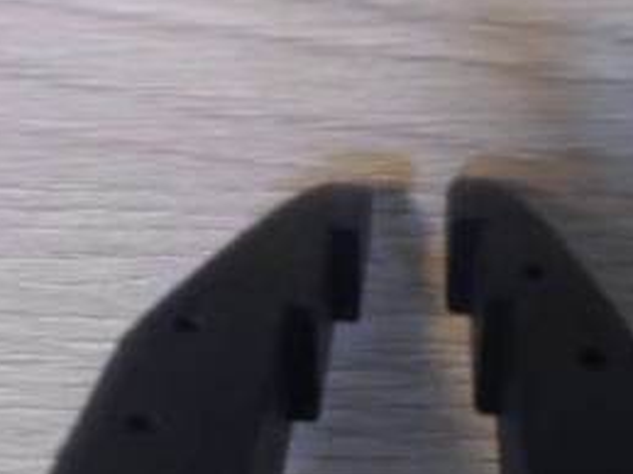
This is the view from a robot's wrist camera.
| the spot at <328, 250> depth from viewpoint | 11.7 cm. |
| the spot at <514, 152> depth from viewpoint | 13.2 cm. |
| the spot at <458, 189> depth from viewpoint | 13.0 cm. |
| the spot at <45, 289> depth from viewpoint | 13.6 cm. |
| the spot at <299, 304> depth from viewpoint | 10.6 cm. |
| the spot at <311, 294> depth from viewpoint | 10.8 cm. |
| Euclidean distance the spot at <45, 289> to the spot at <458, 189> | 5.2 cm. |
| the spot at <431, 419> observed depth | 14.4 cm. |
